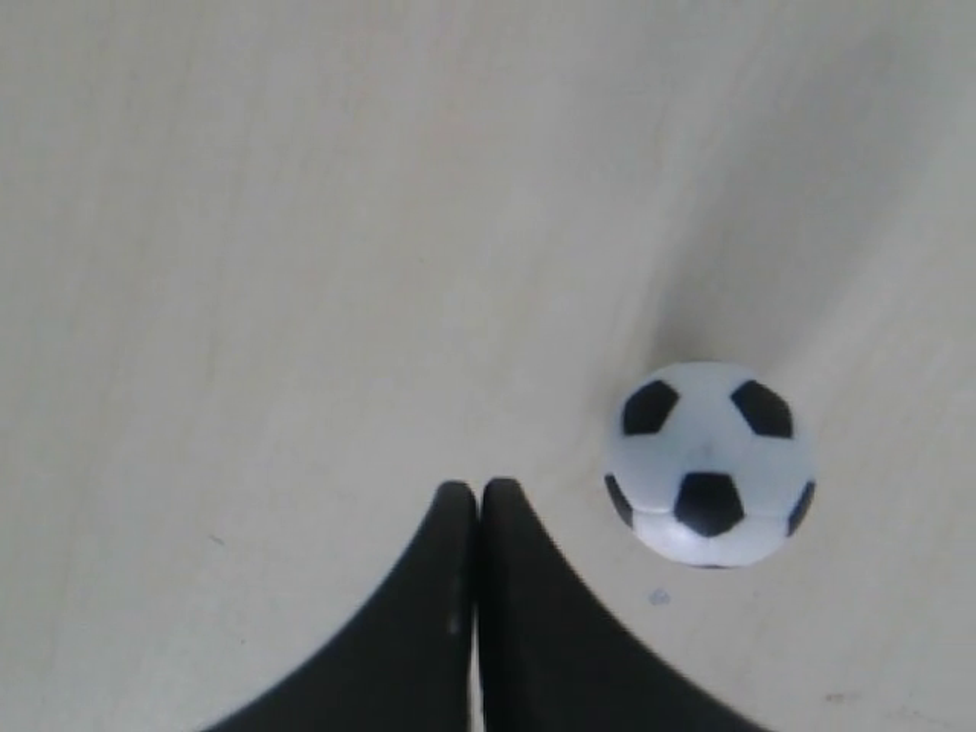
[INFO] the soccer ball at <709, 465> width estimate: 3.2 cm
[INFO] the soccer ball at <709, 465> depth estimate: 11.2 cm
